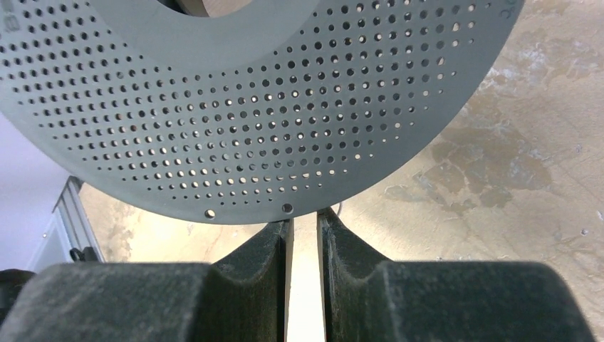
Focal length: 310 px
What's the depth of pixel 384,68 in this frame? I'd say 9.3 centimetres.
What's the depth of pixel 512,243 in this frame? I'd say 21.1 centimetres.
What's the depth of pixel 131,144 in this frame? I'd say 10.7 centimetres.
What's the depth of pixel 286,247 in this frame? I'd say 11.3 centimetres.
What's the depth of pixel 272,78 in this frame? I'd say 9.6 centimetres.
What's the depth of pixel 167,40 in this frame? I'd say 9.4 centimetres.
